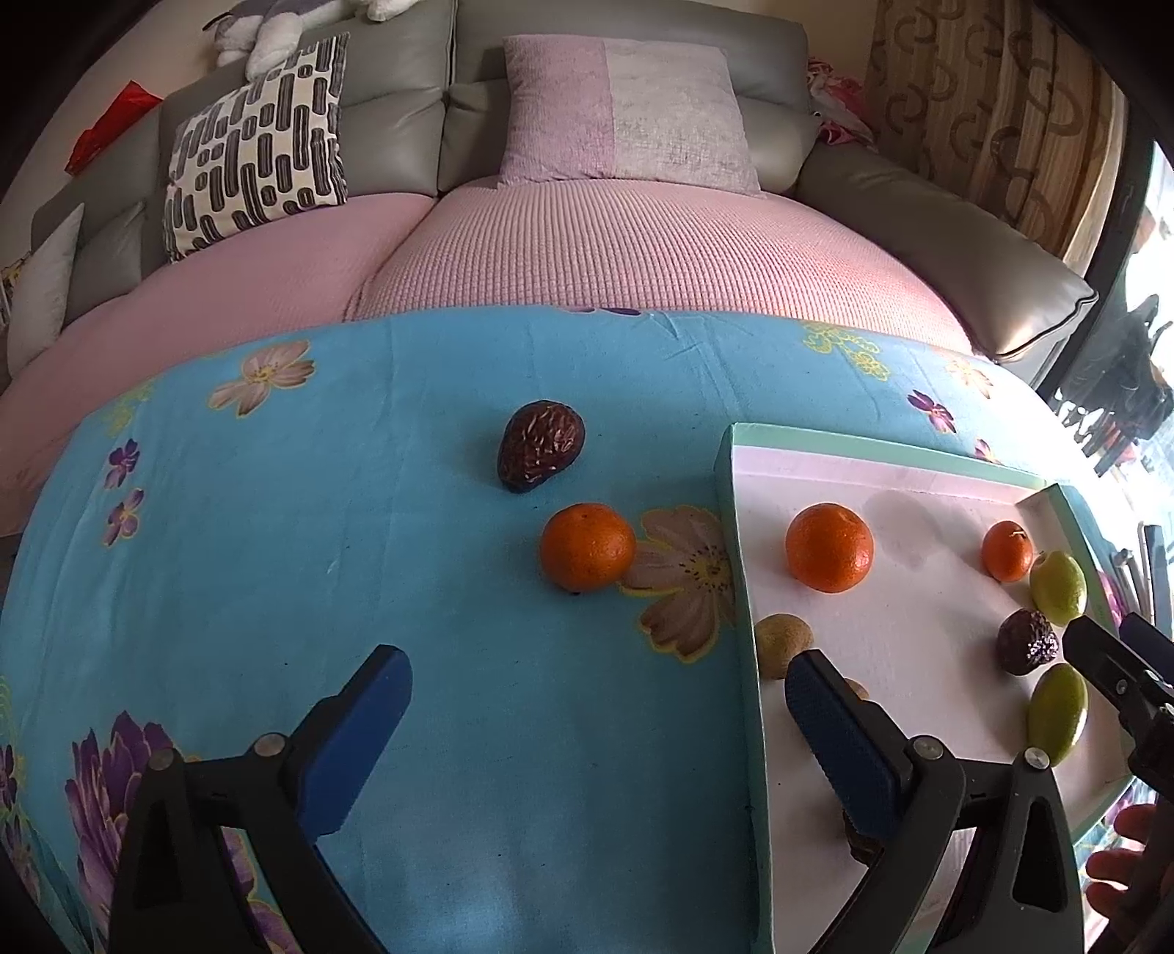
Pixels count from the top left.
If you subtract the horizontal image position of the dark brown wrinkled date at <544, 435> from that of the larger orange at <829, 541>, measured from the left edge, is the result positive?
yes
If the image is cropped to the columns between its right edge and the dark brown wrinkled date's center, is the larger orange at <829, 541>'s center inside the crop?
yes
